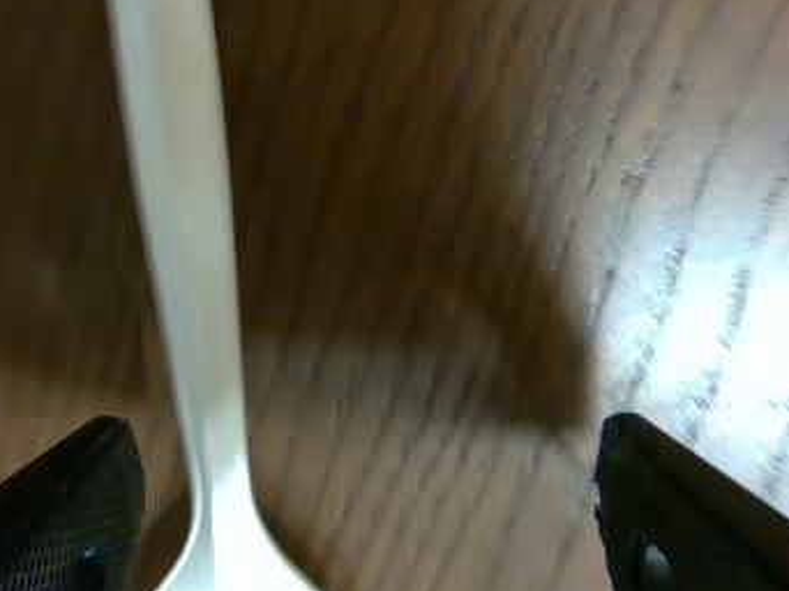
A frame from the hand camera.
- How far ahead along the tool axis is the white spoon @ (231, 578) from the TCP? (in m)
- 0.006 m in the pointing direction.
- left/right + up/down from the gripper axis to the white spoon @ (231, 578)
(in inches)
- Move the gripper 0.7 in left and 1.0 in down.
